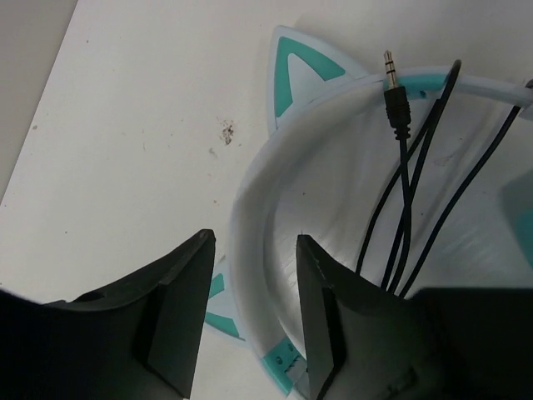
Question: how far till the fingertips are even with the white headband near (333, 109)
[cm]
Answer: ~4.4 cm

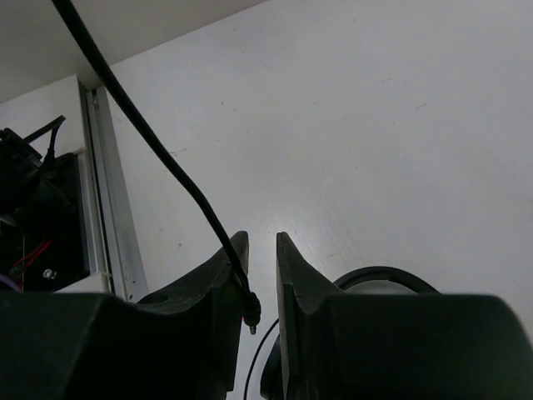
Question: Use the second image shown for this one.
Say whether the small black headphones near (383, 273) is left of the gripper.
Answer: no

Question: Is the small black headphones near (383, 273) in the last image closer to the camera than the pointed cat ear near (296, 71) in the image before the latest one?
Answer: no

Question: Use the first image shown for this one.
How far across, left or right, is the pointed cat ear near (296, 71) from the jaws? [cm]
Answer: right 2.0 cm

